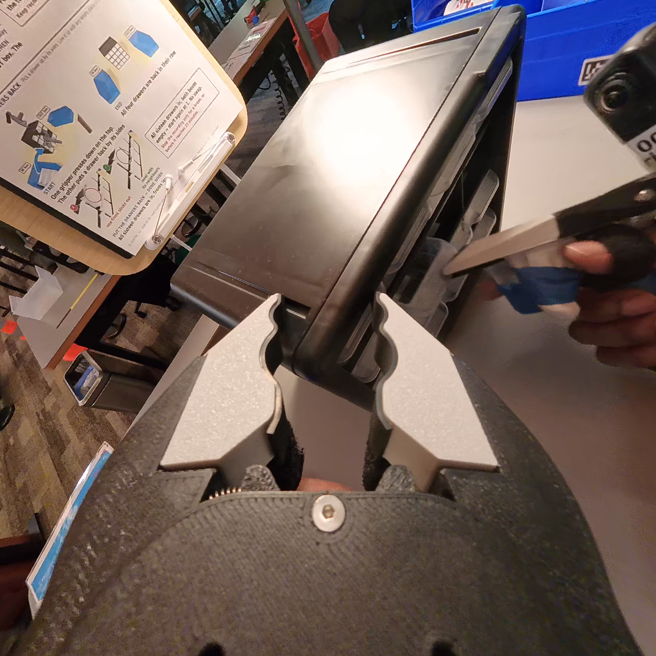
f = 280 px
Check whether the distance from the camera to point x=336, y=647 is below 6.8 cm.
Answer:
yes
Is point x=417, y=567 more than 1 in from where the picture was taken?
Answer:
yes
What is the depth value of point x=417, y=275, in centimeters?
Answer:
22.0 cm
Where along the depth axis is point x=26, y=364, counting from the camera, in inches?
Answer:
116.6 in
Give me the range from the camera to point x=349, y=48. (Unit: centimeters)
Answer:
197.7 cm
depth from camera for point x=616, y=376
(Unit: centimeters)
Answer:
24.2 cm
